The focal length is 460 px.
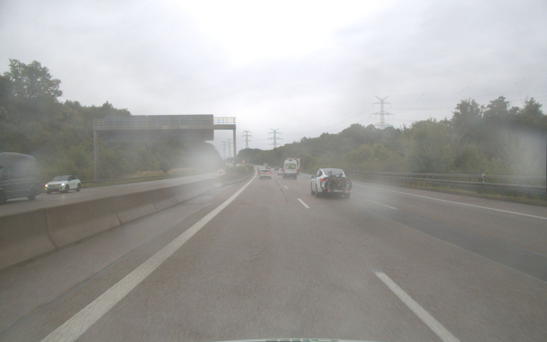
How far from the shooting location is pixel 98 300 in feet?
17.8

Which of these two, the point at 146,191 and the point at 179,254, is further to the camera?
the point at 146,191

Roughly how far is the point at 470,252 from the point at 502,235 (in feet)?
8.82

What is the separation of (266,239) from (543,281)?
5585mm

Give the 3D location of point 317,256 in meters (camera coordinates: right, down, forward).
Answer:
(0.69, 1.48, 8.08)

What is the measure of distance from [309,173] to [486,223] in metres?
11.3

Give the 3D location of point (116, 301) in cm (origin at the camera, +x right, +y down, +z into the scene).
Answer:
(-189, 150, 540)

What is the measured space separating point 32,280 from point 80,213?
4.17 metres

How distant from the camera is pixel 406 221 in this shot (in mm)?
14049

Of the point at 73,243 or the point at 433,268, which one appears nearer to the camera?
the point at 433,268

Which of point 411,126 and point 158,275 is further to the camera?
point 411,126

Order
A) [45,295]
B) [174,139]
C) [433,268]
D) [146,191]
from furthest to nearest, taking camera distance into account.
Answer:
[174,139] > [146,191] > [433,268] > [45,295]

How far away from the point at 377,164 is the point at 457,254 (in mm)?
65299

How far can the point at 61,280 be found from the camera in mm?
6522

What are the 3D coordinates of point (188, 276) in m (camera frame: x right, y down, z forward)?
(-1.30, 1.50, 6.69)

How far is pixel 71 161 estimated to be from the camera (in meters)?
79.3

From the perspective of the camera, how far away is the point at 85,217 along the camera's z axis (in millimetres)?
10489

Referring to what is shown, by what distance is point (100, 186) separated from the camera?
60.6m

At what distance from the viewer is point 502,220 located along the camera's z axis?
1408 cm

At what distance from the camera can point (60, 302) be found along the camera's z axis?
212 inches

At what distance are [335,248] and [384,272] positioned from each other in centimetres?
217

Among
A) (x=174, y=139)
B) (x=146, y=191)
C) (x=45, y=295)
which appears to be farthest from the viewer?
(x=174, y=139)

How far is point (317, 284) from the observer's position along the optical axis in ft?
20.6
